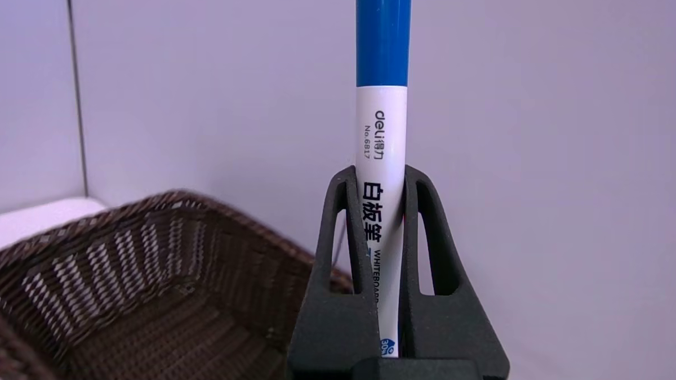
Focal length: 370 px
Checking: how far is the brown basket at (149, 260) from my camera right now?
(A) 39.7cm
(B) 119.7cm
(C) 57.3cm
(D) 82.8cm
A
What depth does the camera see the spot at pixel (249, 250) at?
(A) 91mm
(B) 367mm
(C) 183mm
B
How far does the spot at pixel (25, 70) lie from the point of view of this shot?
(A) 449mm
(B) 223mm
A
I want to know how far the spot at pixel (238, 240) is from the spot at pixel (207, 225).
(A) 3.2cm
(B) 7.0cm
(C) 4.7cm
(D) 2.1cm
C
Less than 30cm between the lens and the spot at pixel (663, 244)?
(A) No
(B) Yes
B
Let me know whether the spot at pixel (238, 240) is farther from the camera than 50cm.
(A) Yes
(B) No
B
